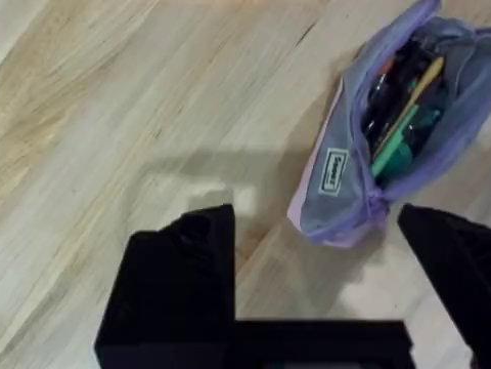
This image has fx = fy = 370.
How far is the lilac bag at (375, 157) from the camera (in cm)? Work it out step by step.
Real size ≈ 21.9 cm
Opposite edges: (322, 242), (461, 22)
Size in pixels = √((461 − 322)² + (242 − 22)²) = 260 px
Depth = focal length × real size / size in pixels = 370 × 21.9 / 260 = 31.2 cm
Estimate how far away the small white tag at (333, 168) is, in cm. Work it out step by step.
Real size ≈ 3.9 cm
Opposite edges: (329, 194), (338, 148)
Size in pixels = √((338 − 329)² + (194 − 148)²) = 47 px
Depth = focal length × real size / size in pixels = 370 × 3.9 / 47 = 30.7 cm
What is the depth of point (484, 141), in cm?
36.0
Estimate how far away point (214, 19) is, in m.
0.373
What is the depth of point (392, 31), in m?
0.283
